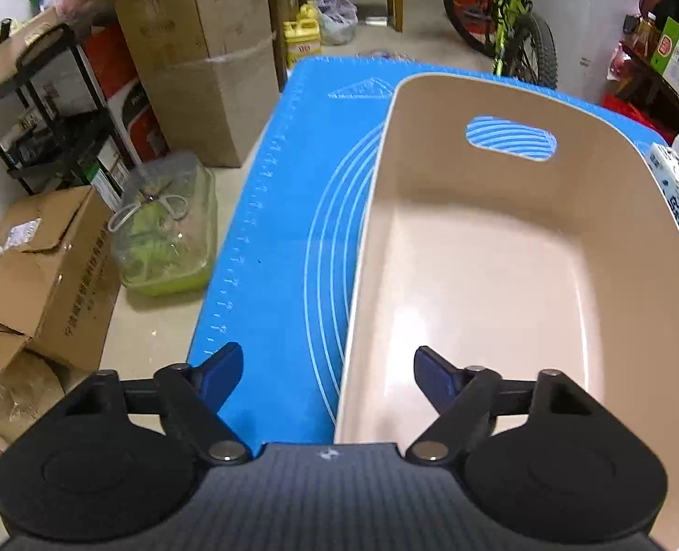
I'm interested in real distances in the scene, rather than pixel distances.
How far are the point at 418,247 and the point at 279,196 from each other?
0.13 metres

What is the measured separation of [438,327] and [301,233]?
0.441 ft

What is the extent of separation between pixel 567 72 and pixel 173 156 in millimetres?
1547

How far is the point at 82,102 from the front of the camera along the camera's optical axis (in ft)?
2.10

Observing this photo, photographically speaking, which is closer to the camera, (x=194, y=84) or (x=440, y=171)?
(x=440, y=171)

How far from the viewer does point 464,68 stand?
1318 mm

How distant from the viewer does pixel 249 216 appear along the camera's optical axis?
0.973 feet

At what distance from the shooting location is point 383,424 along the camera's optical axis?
20.7cm

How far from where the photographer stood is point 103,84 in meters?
0.64

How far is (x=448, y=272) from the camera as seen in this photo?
265 mm

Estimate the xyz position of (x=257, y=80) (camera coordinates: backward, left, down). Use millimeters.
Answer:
(-915, 246, -595)

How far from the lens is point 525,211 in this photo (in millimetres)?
285

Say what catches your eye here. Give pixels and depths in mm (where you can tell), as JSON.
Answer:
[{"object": "beige bin", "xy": [362, 290]}, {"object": "blue mat", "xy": [279, 243], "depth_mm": 282}]

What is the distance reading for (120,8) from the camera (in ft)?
1.67

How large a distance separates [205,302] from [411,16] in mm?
2236

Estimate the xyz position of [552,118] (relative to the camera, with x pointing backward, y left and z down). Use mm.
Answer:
(-213, -169, -122)

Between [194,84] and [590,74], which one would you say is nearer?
[194,84]

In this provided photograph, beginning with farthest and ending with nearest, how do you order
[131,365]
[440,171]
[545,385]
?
1. [131,365]
2. [440,171]
3. [545,385]
